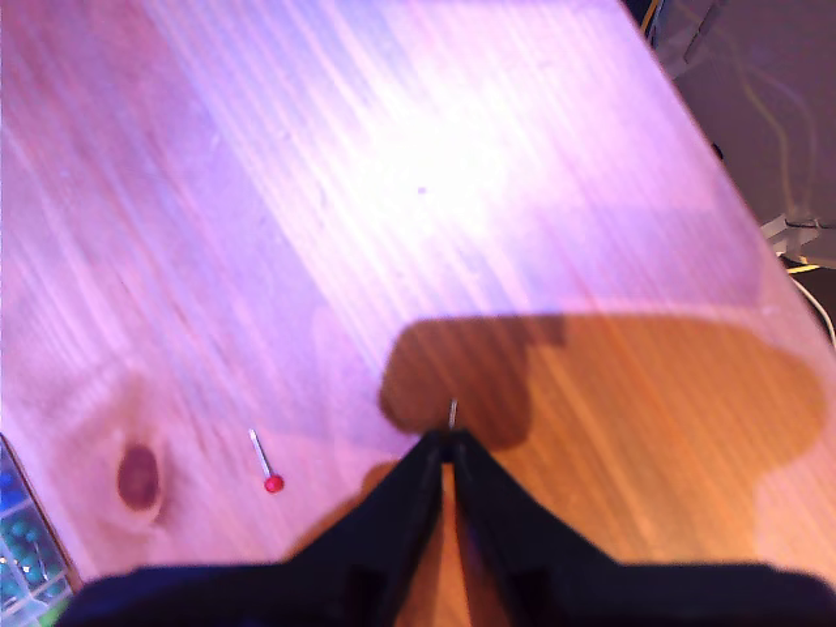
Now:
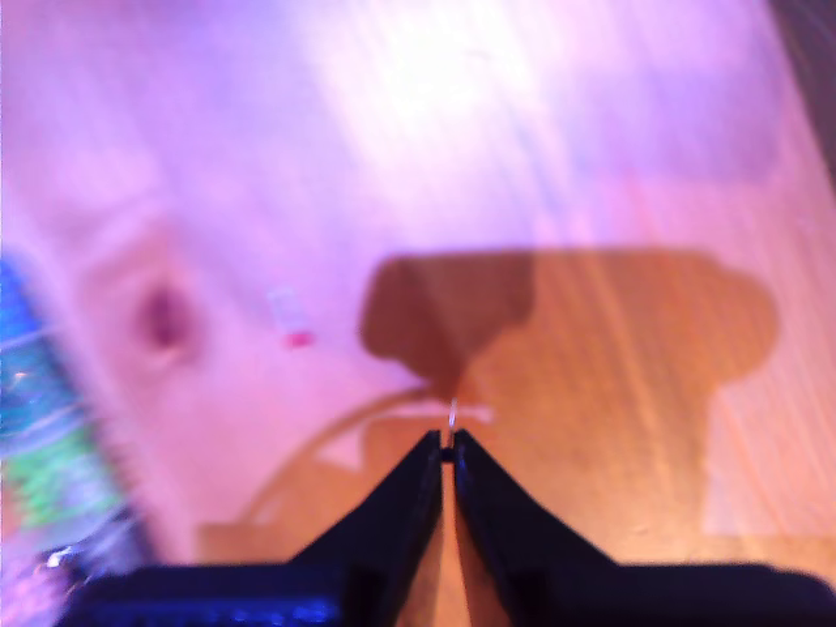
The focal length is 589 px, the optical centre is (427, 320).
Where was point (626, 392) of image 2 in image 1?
[616, 502]
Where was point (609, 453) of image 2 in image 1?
hidden
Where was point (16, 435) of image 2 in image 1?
out of view
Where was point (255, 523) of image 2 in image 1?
out of view
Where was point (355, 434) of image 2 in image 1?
hidden
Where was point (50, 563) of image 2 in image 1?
out of view
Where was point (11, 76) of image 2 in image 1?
out of view
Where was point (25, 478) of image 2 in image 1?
out of view
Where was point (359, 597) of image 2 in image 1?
on the gripper
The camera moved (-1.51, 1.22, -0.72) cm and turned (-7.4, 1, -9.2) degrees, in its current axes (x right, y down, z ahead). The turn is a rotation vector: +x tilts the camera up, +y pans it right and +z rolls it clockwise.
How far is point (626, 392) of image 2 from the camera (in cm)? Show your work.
In image 1: (616, 502)
Lens distortion: small
Without the rotation = (616, 502) rotated by (7.4, -1, 9.2) degrees = (574, 447)
Shift in y = 447 - 392 = 55 px
Pixels from centre = 447 - 320 = 127 px
Depth = (focal length * move down - pixels from centre * move ahead) / shift = (589 * 1.22 - 127 * (-0.72)) / 55 = (718.58 - (-91.44)) / 55 = 810.02 / 55 = 14.7 cm
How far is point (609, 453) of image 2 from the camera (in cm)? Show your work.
In image 1: hidden, so can't triangulate
Depth by eye ~ 15.6 cm
